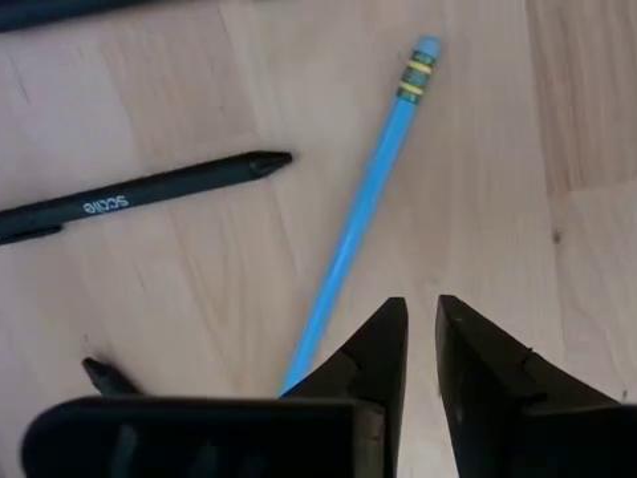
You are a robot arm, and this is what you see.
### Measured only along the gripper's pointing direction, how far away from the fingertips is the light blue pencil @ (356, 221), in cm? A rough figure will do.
5 centimetres

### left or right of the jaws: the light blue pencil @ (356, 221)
left

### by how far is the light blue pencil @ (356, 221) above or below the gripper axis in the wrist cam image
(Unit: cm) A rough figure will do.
up: 1 centimetre

